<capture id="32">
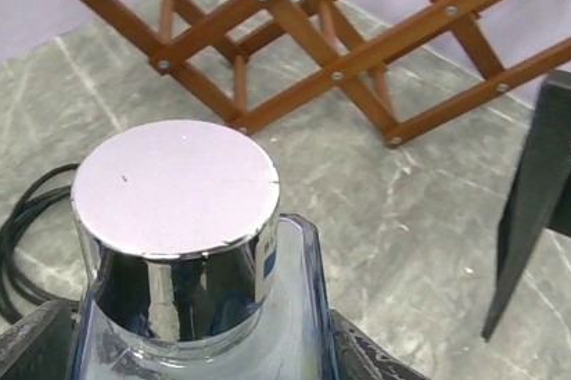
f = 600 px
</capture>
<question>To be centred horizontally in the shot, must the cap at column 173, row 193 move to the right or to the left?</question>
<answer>Right.</answer>
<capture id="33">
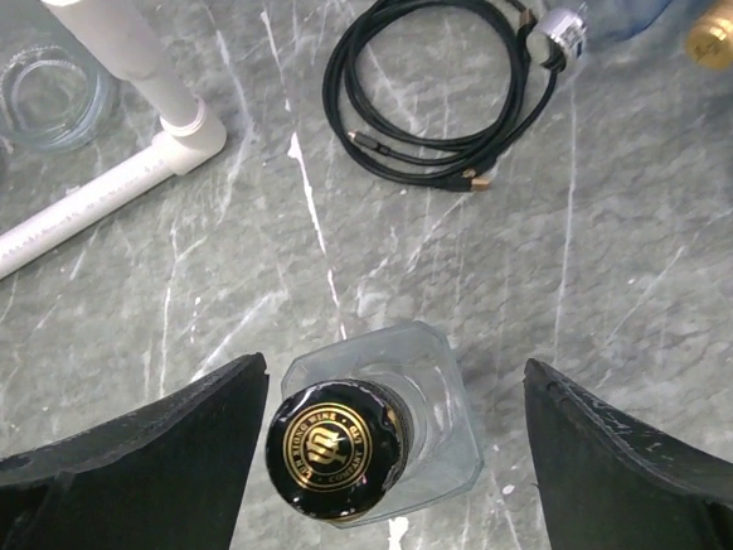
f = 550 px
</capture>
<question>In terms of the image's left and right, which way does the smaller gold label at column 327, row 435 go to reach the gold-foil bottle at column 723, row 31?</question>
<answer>Right.</answer>
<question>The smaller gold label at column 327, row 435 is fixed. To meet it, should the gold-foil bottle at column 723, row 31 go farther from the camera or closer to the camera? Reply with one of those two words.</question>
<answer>Closer.</answer>
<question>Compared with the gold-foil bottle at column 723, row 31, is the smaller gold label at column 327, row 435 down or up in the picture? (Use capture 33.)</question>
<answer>Down.</answer>
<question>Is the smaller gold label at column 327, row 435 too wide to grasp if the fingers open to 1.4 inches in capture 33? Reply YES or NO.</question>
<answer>NO.</answer>
